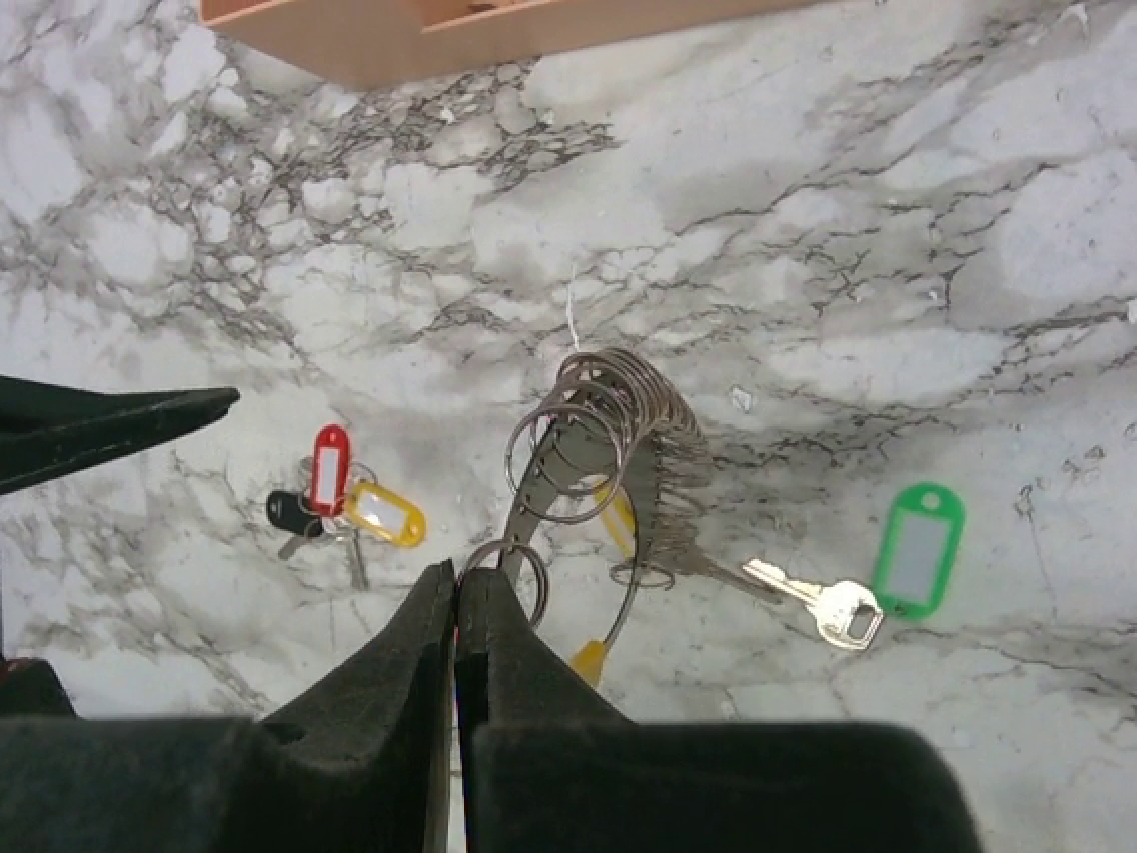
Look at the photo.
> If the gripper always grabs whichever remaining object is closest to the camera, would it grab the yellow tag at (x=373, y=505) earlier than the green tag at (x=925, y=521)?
no
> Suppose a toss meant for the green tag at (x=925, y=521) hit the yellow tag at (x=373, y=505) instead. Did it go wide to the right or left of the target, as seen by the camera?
left
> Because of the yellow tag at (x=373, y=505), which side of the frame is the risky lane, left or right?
left
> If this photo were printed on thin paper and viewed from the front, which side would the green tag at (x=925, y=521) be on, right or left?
right
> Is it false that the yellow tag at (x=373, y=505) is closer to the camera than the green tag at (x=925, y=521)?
yes
